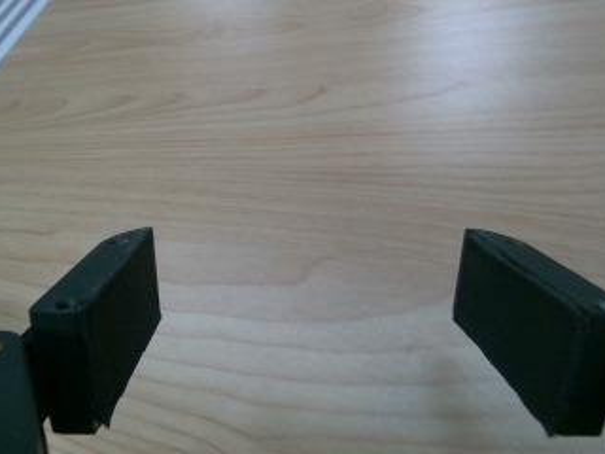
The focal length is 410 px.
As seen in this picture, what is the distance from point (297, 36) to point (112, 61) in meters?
0.127

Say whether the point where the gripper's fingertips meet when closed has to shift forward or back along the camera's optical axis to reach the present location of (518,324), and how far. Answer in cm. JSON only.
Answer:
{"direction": "back", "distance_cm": 3.3}

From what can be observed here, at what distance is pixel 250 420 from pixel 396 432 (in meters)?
0.045

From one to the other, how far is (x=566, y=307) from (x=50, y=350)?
0.272ft

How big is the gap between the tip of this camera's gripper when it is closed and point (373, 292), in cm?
4.5

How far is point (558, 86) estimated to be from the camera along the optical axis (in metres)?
0.183

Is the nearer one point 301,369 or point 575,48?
point 301,369

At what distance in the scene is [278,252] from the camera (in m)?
0.164

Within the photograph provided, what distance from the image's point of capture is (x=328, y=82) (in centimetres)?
21.2

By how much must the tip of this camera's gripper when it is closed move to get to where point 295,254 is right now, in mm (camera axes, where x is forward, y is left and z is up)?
(49, 3, -2)

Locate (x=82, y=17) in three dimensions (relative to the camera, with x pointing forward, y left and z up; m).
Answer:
(0.308, 0.172, 0.164)

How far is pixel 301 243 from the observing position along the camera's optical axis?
0.164 m

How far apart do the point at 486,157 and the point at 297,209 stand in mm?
78

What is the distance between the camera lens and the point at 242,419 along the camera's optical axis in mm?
133

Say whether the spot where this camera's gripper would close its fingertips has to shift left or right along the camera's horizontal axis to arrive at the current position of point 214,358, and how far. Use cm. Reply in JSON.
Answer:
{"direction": "left", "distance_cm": 3.2}

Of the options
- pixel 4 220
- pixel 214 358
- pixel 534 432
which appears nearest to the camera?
pixel 534 432

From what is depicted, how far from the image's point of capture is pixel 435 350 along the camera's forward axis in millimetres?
134

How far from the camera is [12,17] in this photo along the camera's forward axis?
1.099 feet

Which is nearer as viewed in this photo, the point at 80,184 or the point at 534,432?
the point at 534,432

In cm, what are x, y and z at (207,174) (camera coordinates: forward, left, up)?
(19.3, 4.6, 2.5)

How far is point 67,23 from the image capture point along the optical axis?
30.8 cm

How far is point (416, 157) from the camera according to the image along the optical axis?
0.176 m

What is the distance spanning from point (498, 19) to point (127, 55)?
0.221 m

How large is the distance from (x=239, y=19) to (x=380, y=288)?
20.3cm

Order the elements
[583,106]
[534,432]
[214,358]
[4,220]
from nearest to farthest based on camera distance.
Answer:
[534,432] → [214,358] → [583,106] → [4,220]

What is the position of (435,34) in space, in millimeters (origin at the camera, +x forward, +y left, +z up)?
(217, -68, 99)

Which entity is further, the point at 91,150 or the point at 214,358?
the point at 91,150
